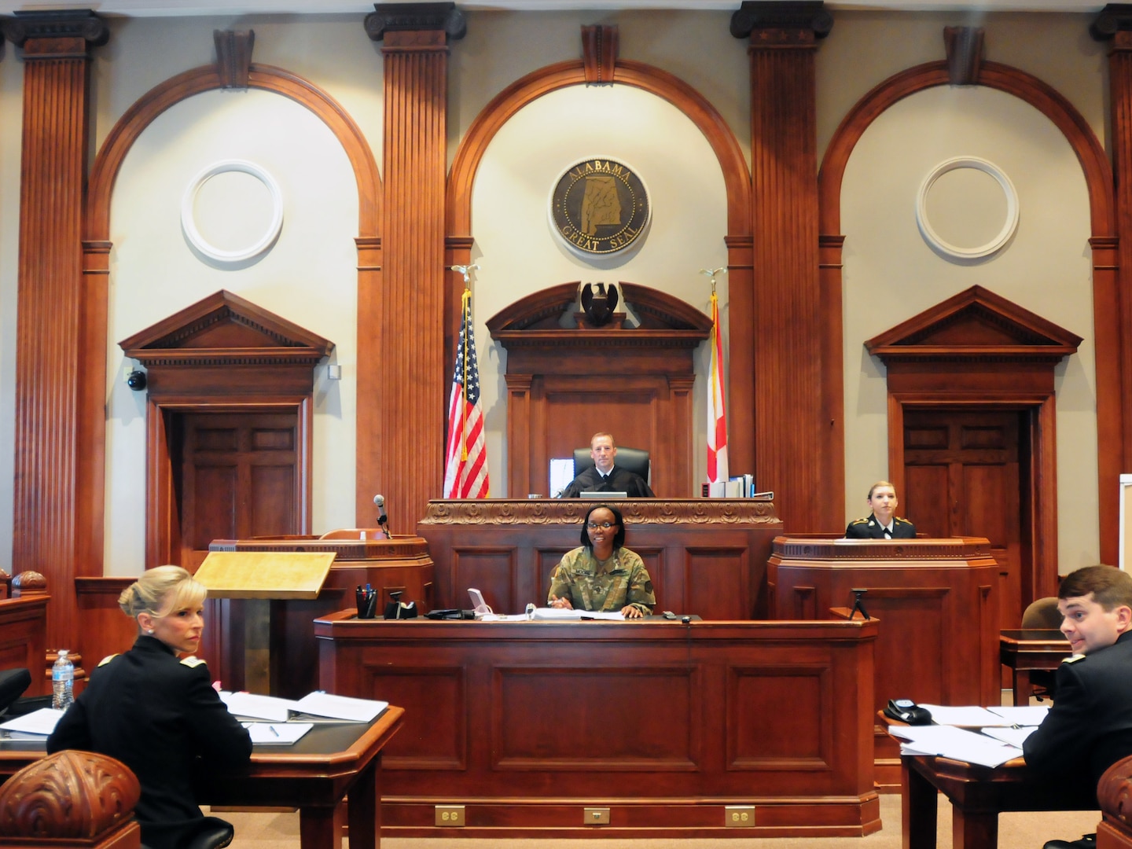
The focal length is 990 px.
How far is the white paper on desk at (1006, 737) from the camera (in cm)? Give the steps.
Opposite edges: (980, 731), (1034, 731)
Real size: about 16.6 cm
Size in the image = 1034 - 980 = 54 px
Distance from the camera = focal length * real size / size in the image = 990 * 16.6 / 54 = 304.3 cm
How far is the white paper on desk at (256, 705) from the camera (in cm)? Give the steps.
Opposite edges: (219, 693), (292, 705)
Real size: about 25.0 cm
Size in the image = sqrt((292 - 219)^2 + (705 - 693)^2) = 74 px
Distance from the camera = focal length * real size / size in the image = 990 * 25.0 / 74 = 334.5 cm
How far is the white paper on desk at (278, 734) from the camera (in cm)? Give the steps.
Opposite edges: (242, 724), (313, 724)
Real size: about 21.9 cm
Size in the image = 313 - 242 = 71 px
Distance from the camera = focal length * real size / size in the image = 990 * 21.9 / 71 = 305.4 cm
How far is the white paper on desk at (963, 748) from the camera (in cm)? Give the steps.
Opposite edges: (889, 732), (1022, 752)
Real size: about 39.2 cm
Size in the image = sqrt((1022 - 889)^2 + (752 - 732)^2) = 134 px
Distance from the camera = focal length * real size / size in the image = 990 * 39.2 / 134 = 289.6 cm
